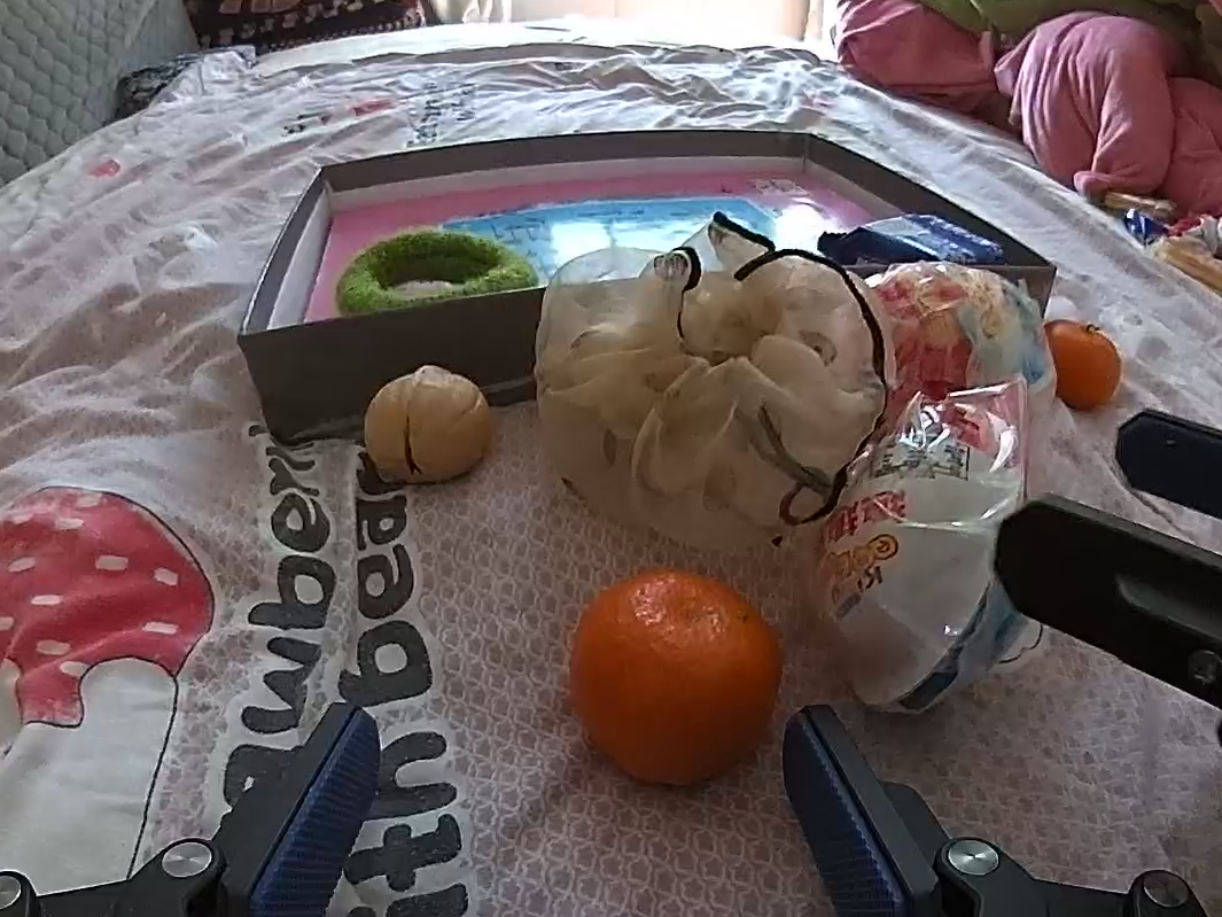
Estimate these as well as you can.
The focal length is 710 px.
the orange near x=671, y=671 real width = 4cm
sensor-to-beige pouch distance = 14cm
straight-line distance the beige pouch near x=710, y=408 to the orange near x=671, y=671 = 6cm
